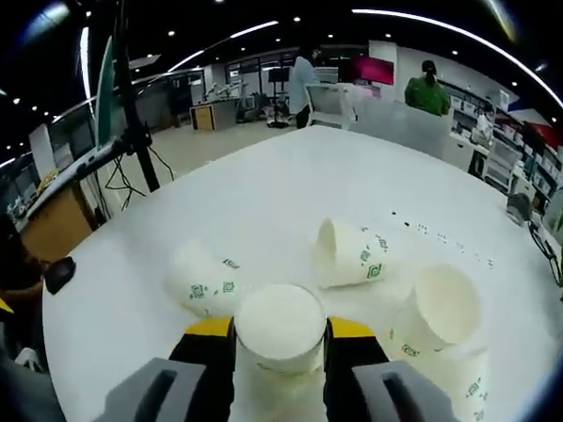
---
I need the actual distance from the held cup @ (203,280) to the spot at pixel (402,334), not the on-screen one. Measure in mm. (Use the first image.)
177 mm
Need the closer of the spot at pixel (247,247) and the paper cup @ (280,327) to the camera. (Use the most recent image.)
The paper cup @ (280,327)
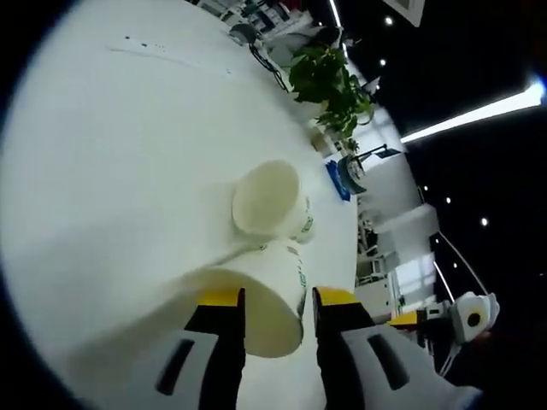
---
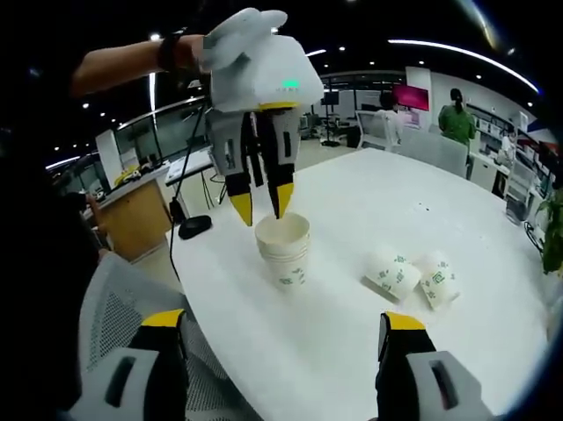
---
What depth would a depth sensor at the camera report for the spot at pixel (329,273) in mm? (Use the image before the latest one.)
326 mm
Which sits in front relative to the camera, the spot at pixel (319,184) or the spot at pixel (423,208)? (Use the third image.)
The spot at pixel (423,208)
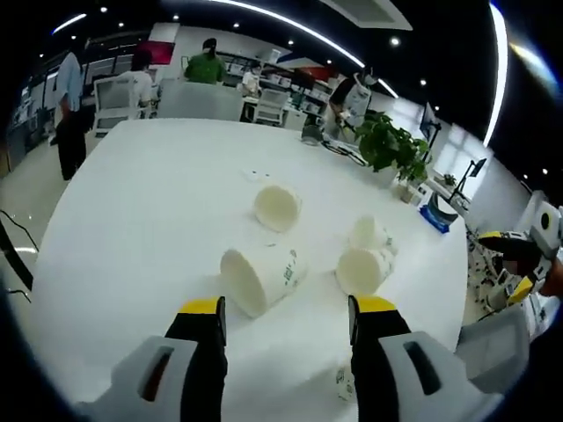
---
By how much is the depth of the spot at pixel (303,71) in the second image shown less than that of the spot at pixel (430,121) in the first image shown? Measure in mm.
101 mm
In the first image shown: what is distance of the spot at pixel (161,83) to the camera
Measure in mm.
4063 mm
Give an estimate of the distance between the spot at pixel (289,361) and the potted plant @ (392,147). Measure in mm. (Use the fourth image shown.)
729 mm
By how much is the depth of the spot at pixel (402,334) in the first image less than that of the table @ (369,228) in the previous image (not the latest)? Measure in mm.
271 mm
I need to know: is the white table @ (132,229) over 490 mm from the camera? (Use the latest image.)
No
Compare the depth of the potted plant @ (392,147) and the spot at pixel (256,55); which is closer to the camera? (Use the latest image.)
The potted plant @ (392,147)
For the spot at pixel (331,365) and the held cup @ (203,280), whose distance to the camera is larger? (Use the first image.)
The held cup @ (203,280)
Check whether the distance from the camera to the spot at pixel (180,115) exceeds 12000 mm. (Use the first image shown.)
No
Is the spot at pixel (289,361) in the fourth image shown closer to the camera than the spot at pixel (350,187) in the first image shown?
Yes
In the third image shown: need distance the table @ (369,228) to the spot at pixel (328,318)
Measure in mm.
239 mm
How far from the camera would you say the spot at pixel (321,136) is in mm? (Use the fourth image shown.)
920 mm
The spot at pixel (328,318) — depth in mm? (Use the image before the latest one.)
235 mm
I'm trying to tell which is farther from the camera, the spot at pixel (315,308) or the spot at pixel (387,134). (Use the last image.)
The spot at pixel (387,134)
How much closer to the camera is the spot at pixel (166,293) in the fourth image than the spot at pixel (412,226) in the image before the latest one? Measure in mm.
204 mm
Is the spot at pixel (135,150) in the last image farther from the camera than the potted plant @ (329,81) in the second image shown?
No
